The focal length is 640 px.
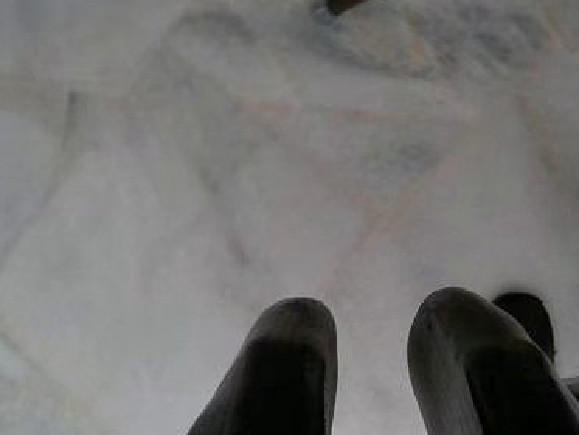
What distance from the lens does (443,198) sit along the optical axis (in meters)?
0.64

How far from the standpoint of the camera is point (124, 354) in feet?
2.32

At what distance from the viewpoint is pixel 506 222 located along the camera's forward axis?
0.62m

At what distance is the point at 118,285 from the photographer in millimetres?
716

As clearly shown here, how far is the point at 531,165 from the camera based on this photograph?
2.052 feet

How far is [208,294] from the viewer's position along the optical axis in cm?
69.1

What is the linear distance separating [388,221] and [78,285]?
360mm

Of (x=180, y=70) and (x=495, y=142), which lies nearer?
(x=495, y=142)

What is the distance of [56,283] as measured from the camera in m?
0.73

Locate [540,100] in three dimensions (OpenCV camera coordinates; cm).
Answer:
(25.3, -11.8, 62.9)

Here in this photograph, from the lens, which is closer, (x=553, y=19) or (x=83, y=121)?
(x=553, y=19)

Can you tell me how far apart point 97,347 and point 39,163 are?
223 millimetres

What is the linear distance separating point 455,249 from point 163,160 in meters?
0.33

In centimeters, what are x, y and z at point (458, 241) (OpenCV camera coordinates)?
(17.3, 2.5, 63.3)

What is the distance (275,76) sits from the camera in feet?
2.27

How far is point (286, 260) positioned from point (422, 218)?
15.1 centimetres

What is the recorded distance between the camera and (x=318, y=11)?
2.244ft

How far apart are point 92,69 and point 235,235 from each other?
25.8cm

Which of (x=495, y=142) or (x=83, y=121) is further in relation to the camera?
(x=83, y=121)

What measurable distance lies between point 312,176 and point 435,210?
0.13 meters

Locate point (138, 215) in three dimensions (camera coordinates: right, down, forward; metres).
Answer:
(-0.168, -0.001, 0.716)
